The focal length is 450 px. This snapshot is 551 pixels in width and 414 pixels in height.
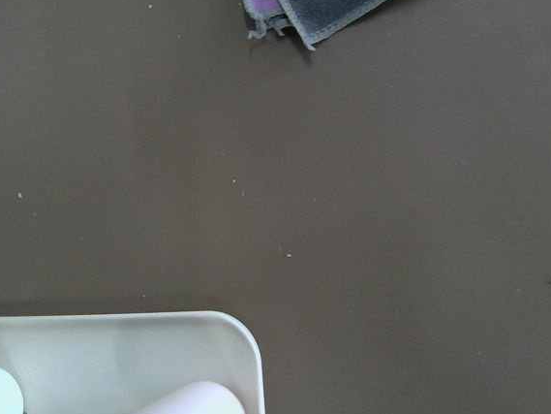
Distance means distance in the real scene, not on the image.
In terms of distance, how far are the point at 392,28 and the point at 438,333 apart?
185 mm

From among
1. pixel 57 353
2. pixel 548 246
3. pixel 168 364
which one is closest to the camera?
pixel 548 246

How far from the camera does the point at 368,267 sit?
27.6cm

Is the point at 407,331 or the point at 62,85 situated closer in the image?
the point at 407,331

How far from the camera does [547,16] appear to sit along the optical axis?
0.25 m

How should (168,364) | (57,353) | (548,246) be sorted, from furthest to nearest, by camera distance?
(57,353)
(168,364)
(548,246)

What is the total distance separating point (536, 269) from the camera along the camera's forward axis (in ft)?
0.83

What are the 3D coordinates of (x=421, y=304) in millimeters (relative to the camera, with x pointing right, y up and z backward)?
(87, -58, -269)

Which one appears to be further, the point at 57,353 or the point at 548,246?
the point at 57,353

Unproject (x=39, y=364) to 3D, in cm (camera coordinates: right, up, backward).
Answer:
(-17.6, -11.7, -33.2)

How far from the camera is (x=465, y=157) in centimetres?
26.3

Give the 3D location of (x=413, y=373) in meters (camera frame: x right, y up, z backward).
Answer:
(0.082, -0.100, -0.270)

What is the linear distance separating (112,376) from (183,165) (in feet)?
0.52

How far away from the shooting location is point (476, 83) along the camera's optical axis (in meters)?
0.26

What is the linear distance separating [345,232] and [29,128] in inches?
9.79

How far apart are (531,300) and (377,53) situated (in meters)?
0.17

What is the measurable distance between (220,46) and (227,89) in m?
0.03

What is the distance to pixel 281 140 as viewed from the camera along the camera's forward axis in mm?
290

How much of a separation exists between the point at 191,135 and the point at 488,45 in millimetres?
192

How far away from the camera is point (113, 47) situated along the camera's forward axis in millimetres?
320

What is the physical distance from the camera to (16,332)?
0.34 metres

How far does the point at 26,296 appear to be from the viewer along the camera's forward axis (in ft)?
1.10

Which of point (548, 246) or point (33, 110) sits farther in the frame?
point (33, 110)
